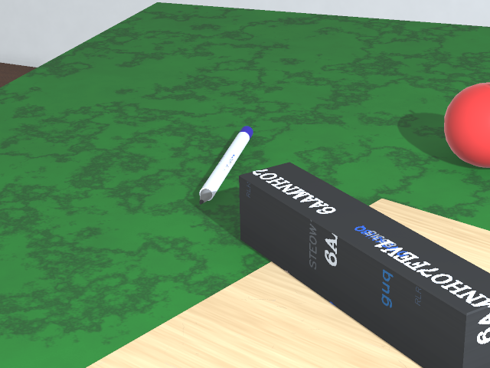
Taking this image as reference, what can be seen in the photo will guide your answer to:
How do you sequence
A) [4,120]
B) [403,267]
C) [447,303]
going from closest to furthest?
[447,303] < [403,267] < [4,120]

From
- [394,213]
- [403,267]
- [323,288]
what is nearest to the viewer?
[403,267]

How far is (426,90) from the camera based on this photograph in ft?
3.243

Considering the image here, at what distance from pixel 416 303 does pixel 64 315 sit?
207 millimetres

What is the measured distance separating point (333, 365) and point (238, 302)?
0.281ft

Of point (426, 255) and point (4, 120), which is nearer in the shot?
point (426, 255)

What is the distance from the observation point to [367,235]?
60.5 cm

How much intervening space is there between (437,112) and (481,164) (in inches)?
5.54

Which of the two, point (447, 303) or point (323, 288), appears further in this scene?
point (323, 288)

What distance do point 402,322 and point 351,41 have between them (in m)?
0.617

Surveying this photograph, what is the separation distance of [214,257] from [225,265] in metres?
0.014

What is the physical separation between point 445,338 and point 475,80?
1.701ft

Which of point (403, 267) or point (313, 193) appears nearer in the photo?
point (403, 267)

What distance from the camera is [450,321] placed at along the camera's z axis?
21.06 inches

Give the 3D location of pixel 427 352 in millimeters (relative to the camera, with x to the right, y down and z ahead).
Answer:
(95, 88, 557)

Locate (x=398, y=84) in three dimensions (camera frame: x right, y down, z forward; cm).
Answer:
(14.5, -9.3, 100.7)

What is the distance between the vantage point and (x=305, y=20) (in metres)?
1.230

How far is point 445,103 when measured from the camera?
956mm

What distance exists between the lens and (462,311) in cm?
52.6

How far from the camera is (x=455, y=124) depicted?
79.5 centimetres

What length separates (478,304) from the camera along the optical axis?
0.531 meters

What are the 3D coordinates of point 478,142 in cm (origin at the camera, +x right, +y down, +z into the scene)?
(17.1, -3.1, 78.6)

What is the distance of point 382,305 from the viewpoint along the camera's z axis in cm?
58.3
